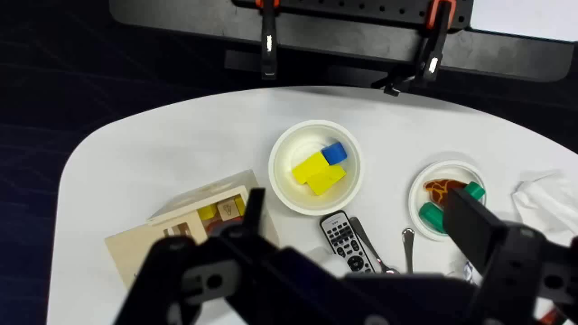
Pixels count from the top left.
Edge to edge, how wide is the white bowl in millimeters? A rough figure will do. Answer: 149 mm
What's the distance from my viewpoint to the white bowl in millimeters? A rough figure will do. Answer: 580 mm
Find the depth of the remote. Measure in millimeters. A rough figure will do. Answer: 579 mm
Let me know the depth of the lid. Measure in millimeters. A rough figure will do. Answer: 448 mm
